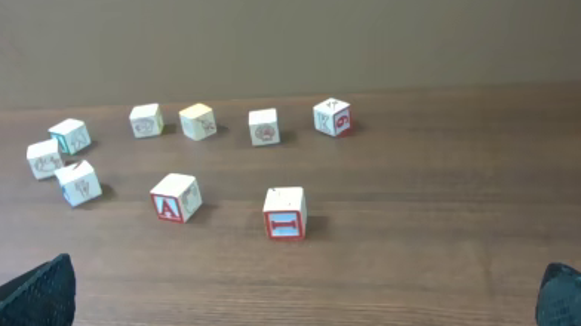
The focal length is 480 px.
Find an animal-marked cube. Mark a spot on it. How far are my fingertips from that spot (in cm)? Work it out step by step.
Where the fingertips would meet: pixel (305, 287), depth ≈ 9.5 cm
Animal-marked cube: pixel (178, 199), depth ≈ 40.7 cm
Forward = object depth − fingertip depth = 40.7 − 9.5 = 31.2 cm
Right of the fingertips ≈ -10.8 cm
Down from the fingertips ≈ 4.0 cm
Total distance = √(forward² + right² + down²) = √(31.2² + (-10.8)² + 4.0²) = 33.3 cm
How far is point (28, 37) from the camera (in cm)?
64.8
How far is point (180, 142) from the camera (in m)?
0.553
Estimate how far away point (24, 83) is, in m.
0.683
